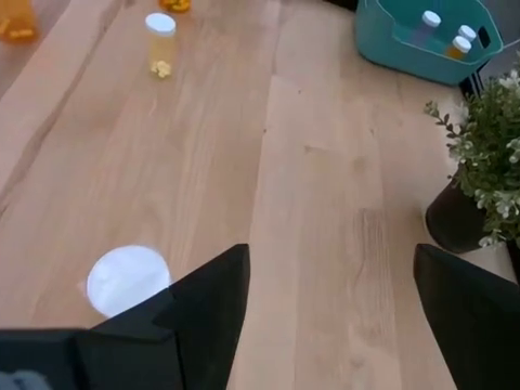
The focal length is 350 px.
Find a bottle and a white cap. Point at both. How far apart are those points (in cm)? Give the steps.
Bottle: pixel (5, 16), depth ≈ 31.8 cm
White cap: pixel (159, 22), depth ≈ 32.9 cm
Difference across the image ≈ 13.6 cm
Depth difference = 32.9 - 31.8 = 1.1 cm
Total distance = √(difference across the image² + depth difference²) = √(13.6² + 1.1²) = 13.6 cm
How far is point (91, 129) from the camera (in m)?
0.32
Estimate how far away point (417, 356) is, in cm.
30.5
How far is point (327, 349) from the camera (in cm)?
28.4
